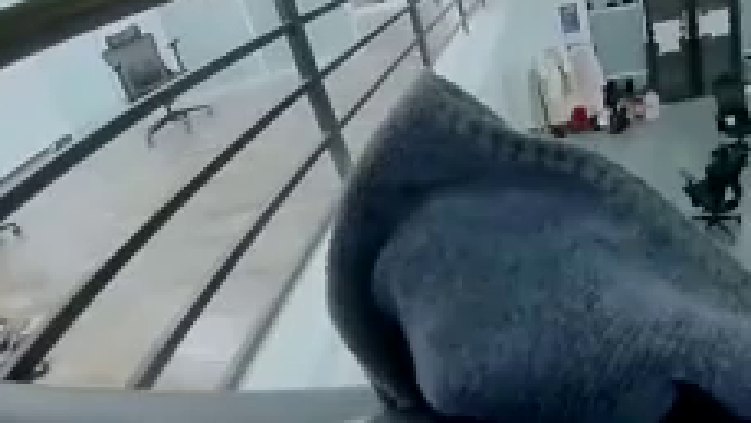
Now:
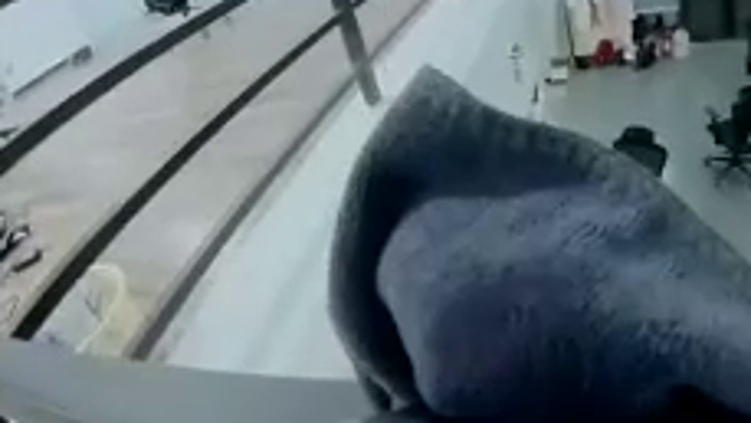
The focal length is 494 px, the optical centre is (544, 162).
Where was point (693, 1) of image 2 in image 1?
[660, 64]
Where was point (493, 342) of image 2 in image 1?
moved
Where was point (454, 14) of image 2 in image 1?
hidden
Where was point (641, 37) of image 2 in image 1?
[613, 103]
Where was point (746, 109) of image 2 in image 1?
[719, 169]
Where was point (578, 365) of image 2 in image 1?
moved
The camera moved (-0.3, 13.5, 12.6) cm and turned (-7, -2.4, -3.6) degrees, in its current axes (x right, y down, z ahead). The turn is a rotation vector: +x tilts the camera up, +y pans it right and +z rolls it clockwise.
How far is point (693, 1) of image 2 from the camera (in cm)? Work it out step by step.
In image 1: (660, 64)
Lens distortion: small
With the camera's turn undone = (660, 64) rotated by (7, 2.4, 3.6) degrees = (694, 7)
Parallax in y = 7 - 1 = 6 px, too small to triangulate
Depth ≈ 804.6 cm
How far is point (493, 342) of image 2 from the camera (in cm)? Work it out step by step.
In image 1: it moved, so can't triangulate
Depth ≈ 9.8 cm
